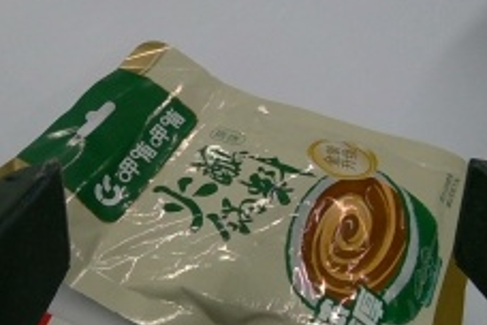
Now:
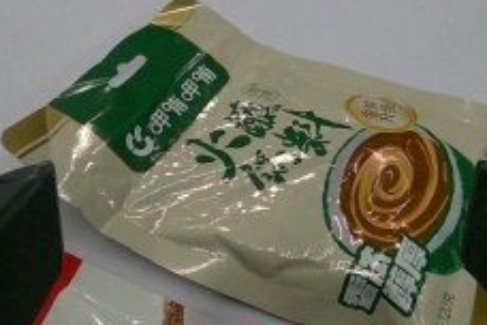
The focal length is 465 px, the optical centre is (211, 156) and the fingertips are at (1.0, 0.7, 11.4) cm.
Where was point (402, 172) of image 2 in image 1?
[361, 221]
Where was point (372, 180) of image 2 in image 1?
[333, 230]
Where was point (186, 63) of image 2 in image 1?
[155, 107]
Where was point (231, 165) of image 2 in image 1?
[198, 214]
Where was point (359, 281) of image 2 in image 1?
out of view
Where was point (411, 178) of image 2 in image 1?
[369, 227]
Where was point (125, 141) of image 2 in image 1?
[93, 190]
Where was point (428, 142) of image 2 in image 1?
[387, 189]
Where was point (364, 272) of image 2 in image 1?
out of view
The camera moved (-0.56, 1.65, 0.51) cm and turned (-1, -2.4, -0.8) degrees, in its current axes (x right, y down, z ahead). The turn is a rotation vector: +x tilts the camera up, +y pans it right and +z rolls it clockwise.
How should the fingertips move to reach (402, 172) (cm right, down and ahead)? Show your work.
In image 1: (361, 221)
Lens distortion: small
Without the rotation = (361, 221) rotated by (1, 2.4, 0.8) degrees = (382, 216)
Parallax in y = 216 − 172 = 44 px
Pixels from centre = 216 − 156 = 60 px
Depth = (focal length × move down − pixels from centre × move ahead) ÷ parallax = (465 × 1.65 − 60 × 0.51) ÷ 44 = (767.25 − 30.6) ÷ 44 = 736.65 ÷ 44 = 16.7 cm
Right of the camera = (x − centre x) × depth ÷ focal length = (402 − 211) × 16.7 ÷ 465 = 6.9 cm
Down from the camera = (y − centre y) × depth ÷ focal length = (172 − 156) × 16.7 ÷ 465 = 0.6 cm
Offset = (right, down, depth) − fingertips = (6.9, 0.6, 16.7) − (1.0, 0.7, 11.4) = (5.9, -0.1, 5.3) cm
Would closing now pinch that exact spot? no
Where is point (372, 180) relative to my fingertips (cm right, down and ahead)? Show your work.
In image 1: (333, 230)
Lens distortion: small
Without the rotation = (333, 230) rotated by (1, 2.4, 0.8) degrees = (353, 224)
Parallax in y = 224 − 180 = 44 px
Pixels from centre = 224 − 156 = 68 px
Depth = (focal length × move down − pixels from centre × move ahead) ÷ parallax = (465 × 1.65 − 68 × 0.51) ÷ 44 = (767.25 − 34.68) ÷ 44 = 732.57 ÷ 44 = 16.6 cm
Right of the camera = (x − centre x) × depth ÷ focal length = (372 − 211) × 16.6 ÷ 465 = 5.7 cm
Down from the camera = (y − centre y) × depth ÷ focal length = (180 − 156) × 16.6 ÷ 465 = 0.9 cm
Offset = (right, down, depth) − fingertips = (5.7, 0.9, 16.6) − (1.0, 0.7, 11.4) = (4.7, 0.2, 5.2) cm
Would closing now pinch that exact spot? no
